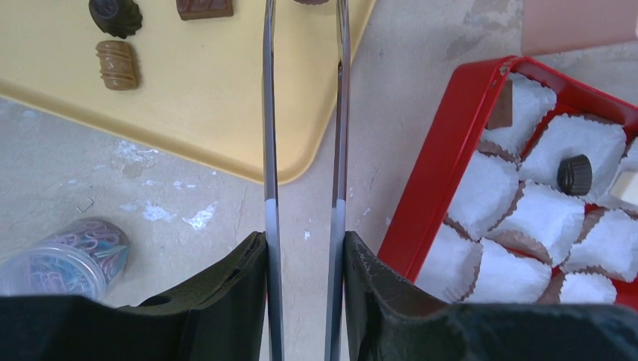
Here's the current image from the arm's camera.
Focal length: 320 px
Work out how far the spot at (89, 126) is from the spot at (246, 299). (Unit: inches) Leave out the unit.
7.9

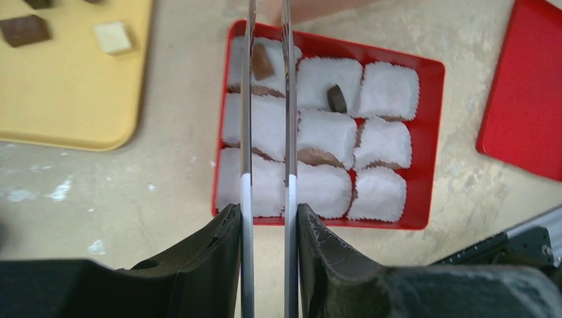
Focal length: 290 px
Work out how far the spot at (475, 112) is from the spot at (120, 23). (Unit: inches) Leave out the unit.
18.5

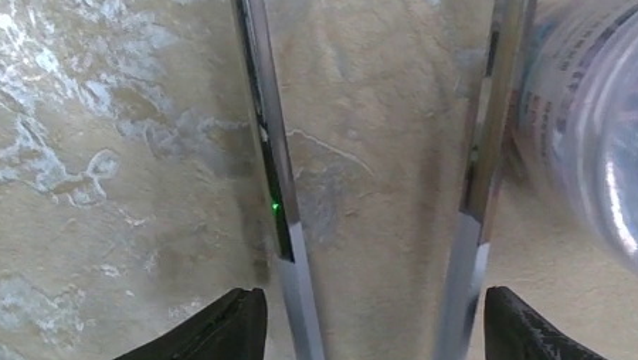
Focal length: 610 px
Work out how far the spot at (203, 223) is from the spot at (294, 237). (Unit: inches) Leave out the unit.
0.9

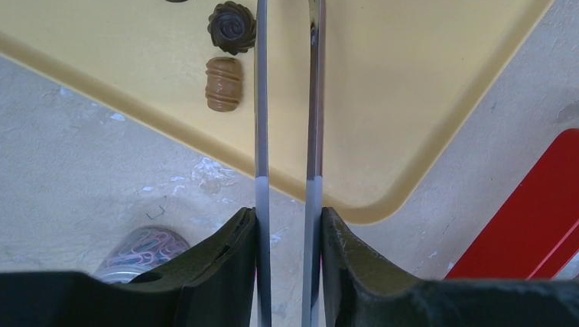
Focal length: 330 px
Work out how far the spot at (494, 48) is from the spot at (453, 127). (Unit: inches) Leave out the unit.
2.2

